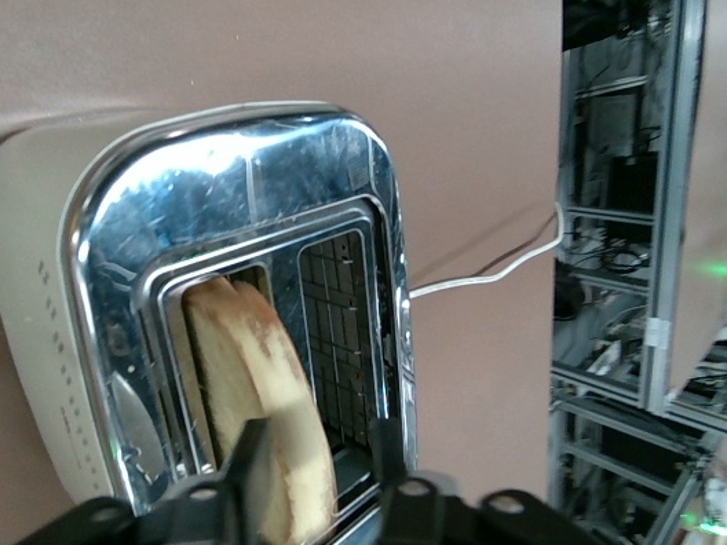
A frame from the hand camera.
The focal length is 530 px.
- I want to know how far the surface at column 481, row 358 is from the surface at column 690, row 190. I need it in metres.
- Around 0.741 m.
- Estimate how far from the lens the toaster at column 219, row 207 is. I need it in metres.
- The depth is 0.182 m.
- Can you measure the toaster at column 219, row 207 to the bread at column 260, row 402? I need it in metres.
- Just about 0.070 m.
